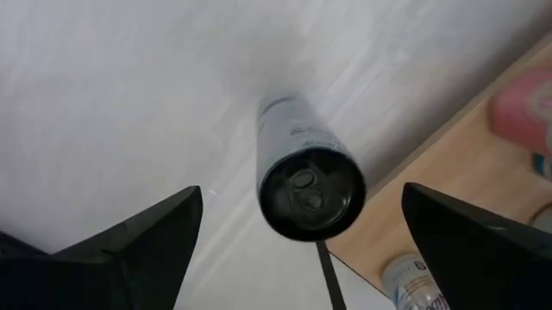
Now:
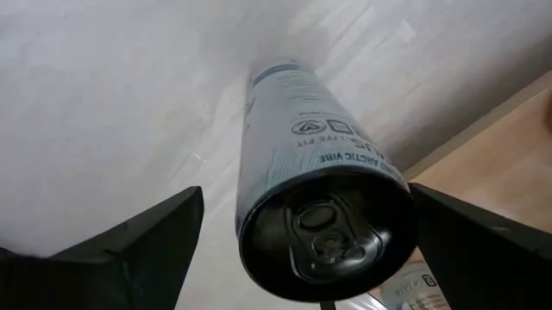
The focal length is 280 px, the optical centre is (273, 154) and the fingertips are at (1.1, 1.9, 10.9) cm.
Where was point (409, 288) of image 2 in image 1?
[403, 273]
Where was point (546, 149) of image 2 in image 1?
[496, 148]
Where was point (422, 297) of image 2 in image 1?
[414, 278]
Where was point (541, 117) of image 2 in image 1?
[486, 122]
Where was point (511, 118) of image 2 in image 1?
[464, 123]
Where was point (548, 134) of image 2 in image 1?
[493, 136]
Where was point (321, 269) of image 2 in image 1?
[310, 216]
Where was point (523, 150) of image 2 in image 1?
[479, 149]
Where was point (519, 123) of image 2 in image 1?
[469, 128]
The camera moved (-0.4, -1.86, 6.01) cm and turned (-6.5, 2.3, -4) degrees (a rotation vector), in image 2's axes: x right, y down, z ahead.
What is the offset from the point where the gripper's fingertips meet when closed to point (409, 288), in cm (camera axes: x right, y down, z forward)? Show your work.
Same point in image 1: (403, 273)
Lens distortion: small
With the camera's turn undone = (403, 273) rotated by (6.5, -2.3, 4) degrees = (378, 243)
Parallax in y = 243 - 288 = -45 px
Pixels from centre = 243 - 154 = 89 px
Depth = (focal length * move down - pixels from centre * move ahead) / parallax = (280 * (-1.86) - 89 * 6.01) / (-45) = (-520.8 - 534.89) / (-45) = -1055.69 / (-45) = 23.5 cm
Right of the camera ≈ 11.6 cm
Down from the camera ≈ 11.4 cm
From the fingertips = (right, down, depth) - fingertips = (11.6, 11.4, 23.5) - (1.1, 1.9, 10.9) = (10.5, 9.5, 12.6) cm
Between the fingers? no
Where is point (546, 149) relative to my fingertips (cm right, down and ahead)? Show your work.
Same point in image 1: (496, 148)
Lens distortion: small
With the camera's turn undone = (496, 148) rotated by (6.5, -2.3, 4) degrees = (480, 132)
Parallax in x = 480 - 546 = -66 px
Pixels from centre = 480 - 273 = 207 px
Depth = (focal length * move right - pixels from centre * move ahead) / parallax = (280 * (-0.4) - 207 * 6.01) / (-66) = (-112 - 1244.07) / (-66) = -1356.07 / (-66) = 20.5 cm
Right of the camera ≈ 20.2 cm
Down from the camera ≈ -0.4 cm
From the fingertips = (right, down, depth) - fingertips = (20.2, -0.4, 20.5) - (1.1, 1.9, 10.9) = (19.1, -2.3, 9.6) cm
Between the fingers? no
